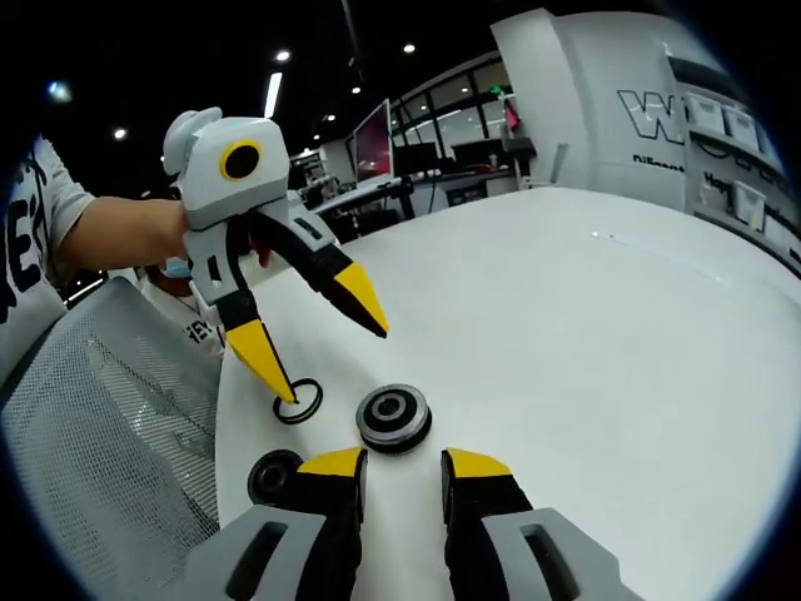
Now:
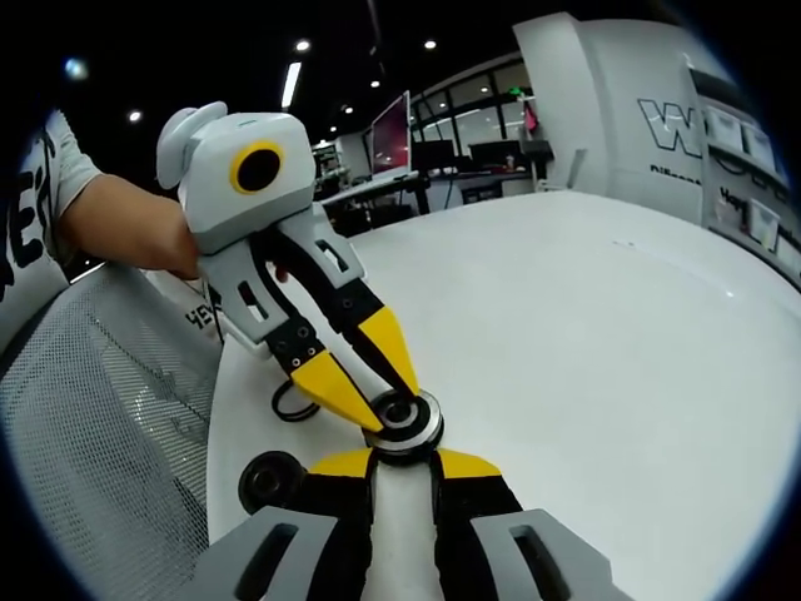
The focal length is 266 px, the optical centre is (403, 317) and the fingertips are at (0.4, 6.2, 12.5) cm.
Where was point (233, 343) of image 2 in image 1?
[231, 354]
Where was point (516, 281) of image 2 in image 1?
[499, 278]
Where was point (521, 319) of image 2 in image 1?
[504, 315]
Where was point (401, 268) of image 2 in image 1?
[388, 270]
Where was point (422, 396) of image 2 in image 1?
[409, 390]
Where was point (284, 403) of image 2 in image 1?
[285, 408]
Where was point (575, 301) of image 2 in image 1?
[556, 295]
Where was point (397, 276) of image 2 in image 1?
[384, 276]
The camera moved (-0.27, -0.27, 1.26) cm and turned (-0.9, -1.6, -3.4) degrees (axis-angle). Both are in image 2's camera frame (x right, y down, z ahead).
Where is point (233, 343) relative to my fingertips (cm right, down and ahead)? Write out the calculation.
Match in image 1: (231, 354)
Lens distortion: too large to triangulate
Estimated depth ≈ 26.6 cm
Right of the camera ≈ -20.0 cm
Down from the camera ≈ 3.1 cm
From the fingertips = (right, down, depth) - fingertips = (-20.0, 3.1, 26.6) - (0.4, 6.2, 12.5) = (-20.4, -3.1, 14.1) cm
Is that point where the fingertips would close? no
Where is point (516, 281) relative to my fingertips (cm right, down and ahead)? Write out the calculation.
Match in image 1: (499, 278)
Lens distortion: small
With the camera's turn undone = (499, 278) rotated by (0.9, 1.6, 3.4) degrees = (510, 279)
Shift in x = 510 - 516 = -6 px, too small to triangulate
Estimated depth ≈ 25.3 cm
Right of the camera ≈ 11.5 cm
Down from the camera ≈ -3.7 cm
From the fingertips = (right, down, depth) - fingertips = (11.5, -3.7, 25.3) - (0.4, 6.2, 12.5) = (11.1, -9.9, 12.8) cm
Is that point where the fingertips would close? no
